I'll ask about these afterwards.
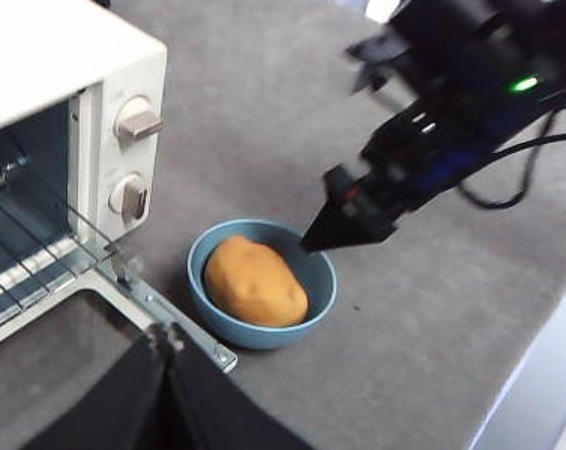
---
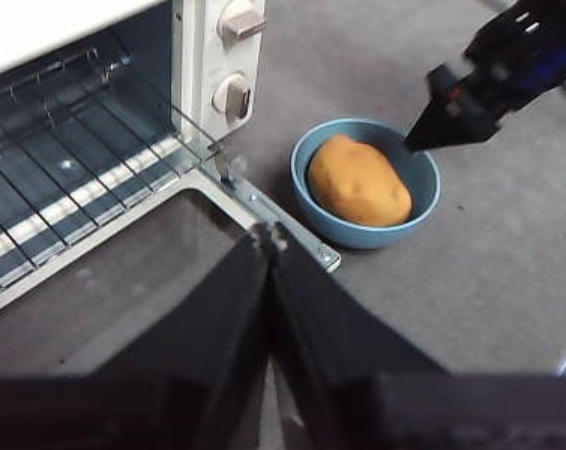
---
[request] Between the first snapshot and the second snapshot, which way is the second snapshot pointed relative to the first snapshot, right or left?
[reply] Left.
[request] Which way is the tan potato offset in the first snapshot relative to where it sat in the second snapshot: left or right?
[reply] Left.
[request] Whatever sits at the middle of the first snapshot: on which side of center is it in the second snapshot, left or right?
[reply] Right.
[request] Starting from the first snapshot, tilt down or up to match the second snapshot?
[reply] Down.
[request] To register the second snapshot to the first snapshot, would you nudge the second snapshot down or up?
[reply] Down.
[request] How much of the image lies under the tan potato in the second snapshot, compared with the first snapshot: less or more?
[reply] More.
